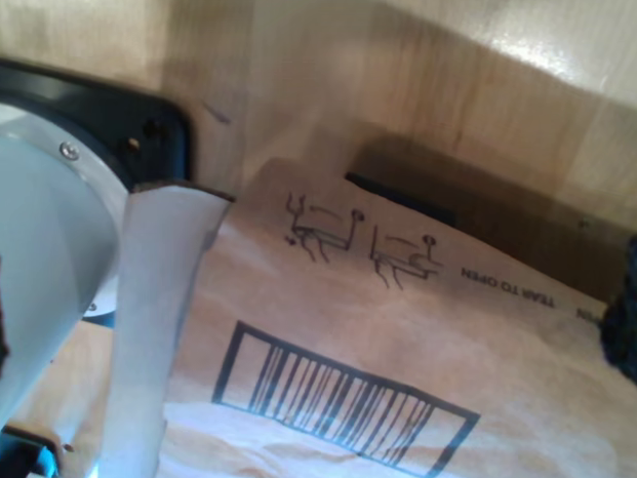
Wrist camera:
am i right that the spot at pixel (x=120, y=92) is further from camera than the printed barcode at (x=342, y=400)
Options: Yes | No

Yes

